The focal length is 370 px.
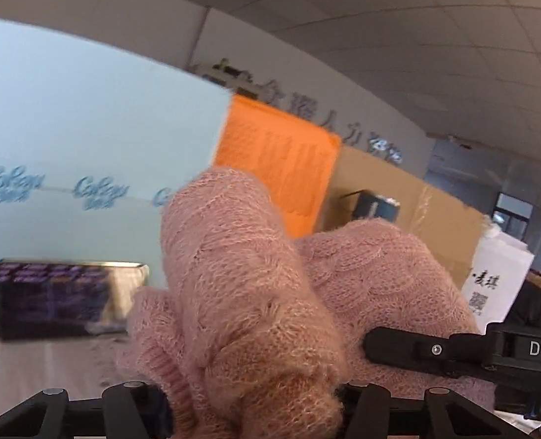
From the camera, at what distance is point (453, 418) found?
78mm

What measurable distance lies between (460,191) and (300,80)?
366.4 cm

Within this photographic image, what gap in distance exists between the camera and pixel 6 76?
0.233m

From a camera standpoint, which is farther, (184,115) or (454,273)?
(454,273)

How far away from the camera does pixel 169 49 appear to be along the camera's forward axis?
144.67 inches

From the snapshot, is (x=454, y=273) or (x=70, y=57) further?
(x=454, y=273)

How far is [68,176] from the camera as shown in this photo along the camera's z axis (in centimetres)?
30.0

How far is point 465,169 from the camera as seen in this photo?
5862 millimetres

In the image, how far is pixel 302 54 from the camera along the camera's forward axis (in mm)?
4449

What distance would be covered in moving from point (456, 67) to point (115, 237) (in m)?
3.919

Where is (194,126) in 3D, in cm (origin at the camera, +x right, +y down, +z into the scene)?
(-7.9, -10.2, 38.2)

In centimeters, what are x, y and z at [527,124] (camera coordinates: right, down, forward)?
(309.5, -128.4, 359.2)

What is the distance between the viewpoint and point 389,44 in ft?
11.300

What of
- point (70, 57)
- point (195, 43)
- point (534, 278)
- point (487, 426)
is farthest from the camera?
point (195, 43)

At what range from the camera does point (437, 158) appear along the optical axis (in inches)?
238.04

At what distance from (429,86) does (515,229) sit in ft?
11.156

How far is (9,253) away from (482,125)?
17.763 feet

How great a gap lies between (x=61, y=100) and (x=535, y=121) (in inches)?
182.43

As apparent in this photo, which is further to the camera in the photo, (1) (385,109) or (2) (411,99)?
(1) (385,109)

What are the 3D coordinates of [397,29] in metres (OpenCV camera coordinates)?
(1.211, -1.847, 3.047)

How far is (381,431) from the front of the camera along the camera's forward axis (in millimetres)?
71

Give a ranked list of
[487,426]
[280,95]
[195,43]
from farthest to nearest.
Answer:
[280,95] → [195,43] → [487,426]

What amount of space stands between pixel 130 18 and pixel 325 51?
2.315 m
